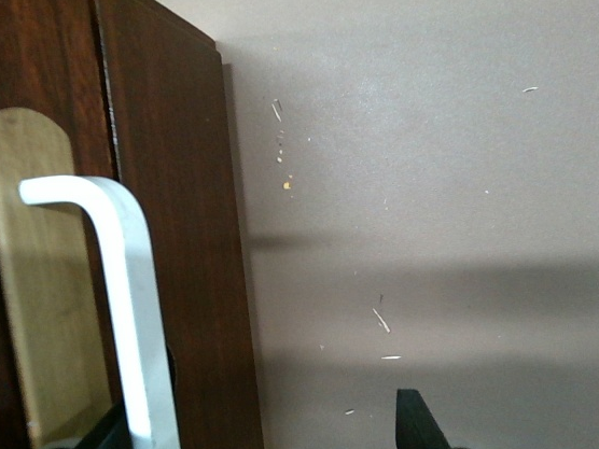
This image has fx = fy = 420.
range to the point at (283, 341):
10.6 inches
the point at (511, 233) distance to camera:
8.8 inches
the point at (511, 233) ↔ the point at (92, 331) distance:
8.1 inches
camera-to-point at (289, 80) distance:
9.9 inches
extra camera distance the point at (510, 430) compared to the point at (92, 331):
3.8 inches
